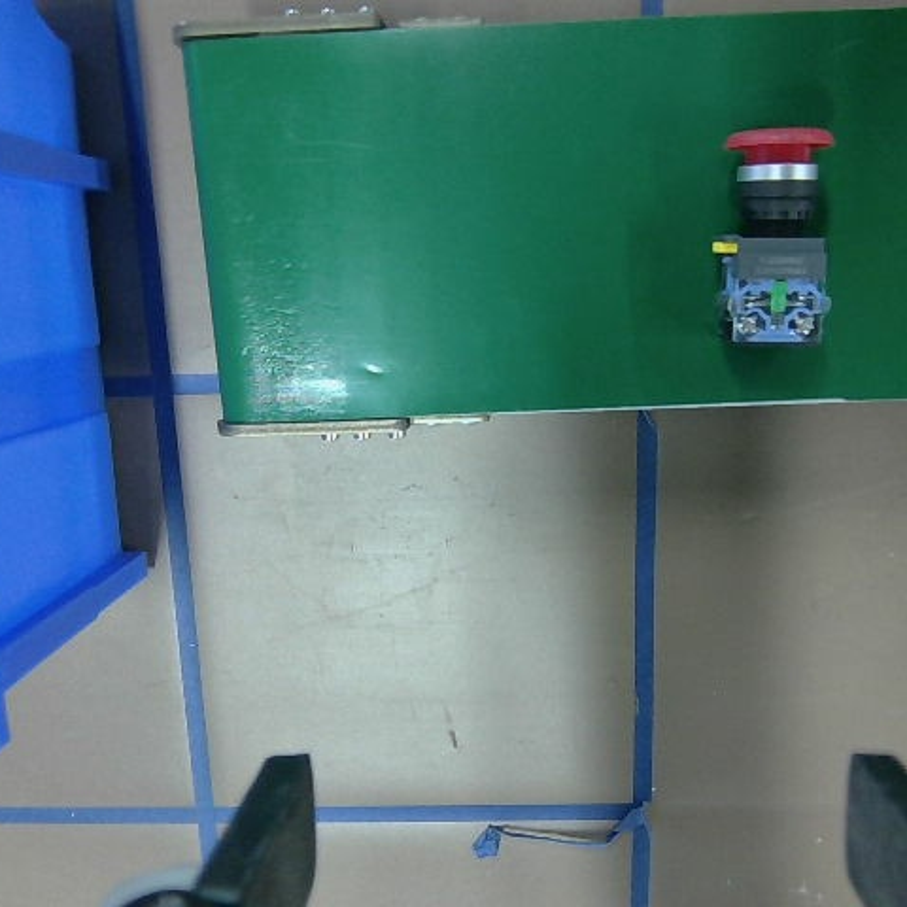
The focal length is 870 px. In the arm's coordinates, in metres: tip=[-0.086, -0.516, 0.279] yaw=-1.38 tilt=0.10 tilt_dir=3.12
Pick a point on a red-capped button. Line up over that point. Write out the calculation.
Red-capped button: at (790, 142)
Going straight down, the gripper lands at: (557, 459)
Gap right in the image ≈ 0.089 m
Gap up in the image ≈ 0.138 m
Image right, in the arm's axes = (cos(yaw), sin(yaw)) = (cos(-1.38), sin(-1.38)) = (0.190, -0.982)
Image up, in the arm's axes = (-sin(yaw), cos(yaw)) = (0.982, 0.190)
Move = gap right × image right + gap up × image up = 0.089 × (0.190, -0.982) + 0.138 × (0.982, 0.190) = (0.152, -0.061) m
Goal = tip + move = (-0.086, -0.516) + (0.152, -0.061) = (0.066, -0.577) m
Length of the move = √(0.152² + (-0.061)²) = 0.164 m
Lined up before the move (within 0.02 m)? 0.164 ≥ 0.02, so no
